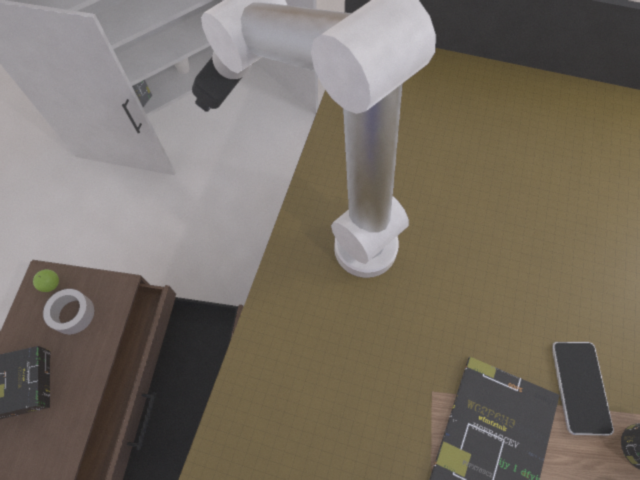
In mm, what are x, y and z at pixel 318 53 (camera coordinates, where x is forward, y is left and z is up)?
(527, 2, 203)

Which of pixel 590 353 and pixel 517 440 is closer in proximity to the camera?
pixel 517 440

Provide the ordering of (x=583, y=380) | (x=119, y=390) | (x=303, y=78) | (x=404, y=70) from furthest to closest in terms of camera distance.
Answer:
(x=303, y=78) > (x=119, y=390) > (x=583, y=380) > (x=404, y=70)

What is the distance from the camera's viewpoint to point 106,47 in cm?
138.0

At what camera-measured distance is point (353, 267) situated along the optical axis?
0.905m

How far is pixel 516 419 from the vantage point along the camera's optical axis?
0.811 meters

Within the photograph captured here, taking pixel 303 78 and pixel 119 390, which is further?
pixel 303 78

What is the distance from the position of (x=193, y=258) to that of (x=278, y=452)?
3.760 ft

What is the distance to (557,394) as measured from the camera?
827 millimetres

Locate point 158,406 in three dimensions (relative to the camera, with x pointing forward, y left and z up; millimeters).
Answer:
(1353, 451, -465)

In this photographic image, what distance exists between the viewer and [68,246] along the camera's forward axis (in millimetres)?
1861

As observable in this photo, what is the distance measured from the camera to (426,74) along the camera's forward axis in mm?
1145

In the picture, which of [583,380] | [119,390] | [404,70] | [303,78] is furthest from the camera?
[303,78]

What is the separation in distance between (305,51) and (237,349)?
534 mm

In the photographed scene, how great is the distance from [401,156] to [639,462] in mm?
686

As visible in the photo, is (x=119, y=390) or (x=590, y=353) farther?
(x=119, y=390)

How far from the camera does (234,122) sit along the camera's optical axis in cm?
210.3

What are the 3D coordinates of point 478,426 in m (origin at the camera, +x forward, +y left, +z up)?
(0.807, -0.264, -0.311)

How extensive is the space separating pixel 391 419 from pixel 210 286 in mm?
1107

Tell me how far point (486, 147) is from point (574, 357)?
46.4cm

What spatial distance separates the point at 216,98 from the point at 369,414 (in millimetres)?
608

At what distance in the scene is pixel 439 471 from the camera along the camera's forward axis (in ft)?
2.556

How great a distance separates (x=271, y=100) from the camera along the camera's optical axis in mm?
2153
